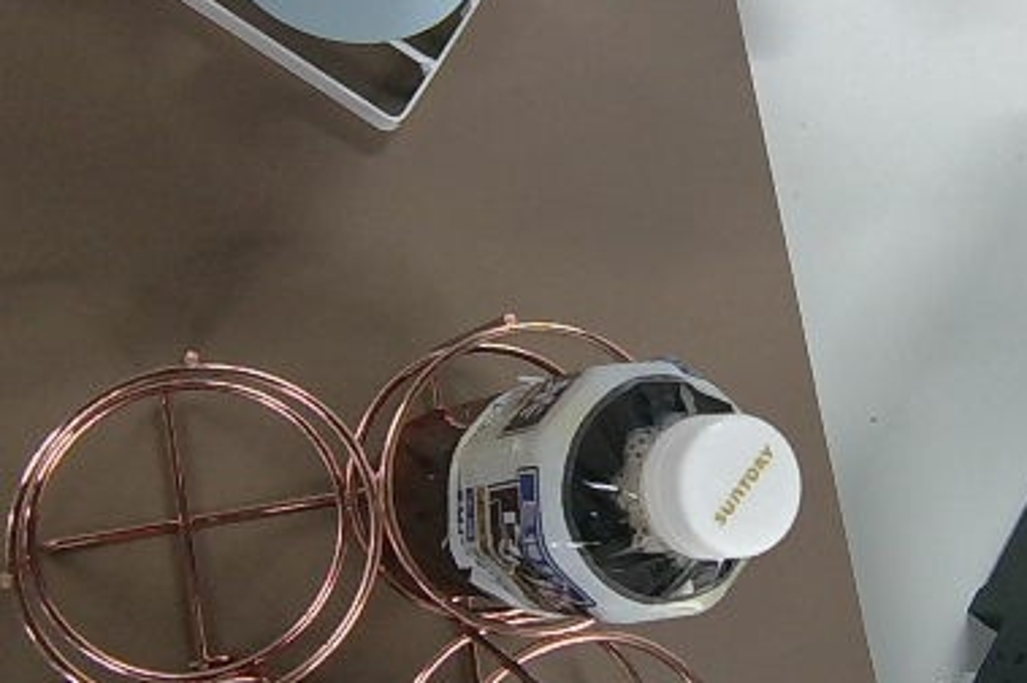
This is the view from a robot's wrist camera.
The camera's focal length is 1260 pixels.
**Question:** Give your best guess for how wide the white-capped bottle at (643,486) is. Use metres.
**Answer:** 0.060 m.

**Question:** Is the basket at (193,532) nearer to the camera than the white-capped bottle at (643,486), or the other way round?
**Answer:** The white-capped bottle.

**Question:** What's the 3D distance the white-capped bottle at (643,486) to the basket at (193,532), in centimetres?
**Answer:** 21.3 cm.

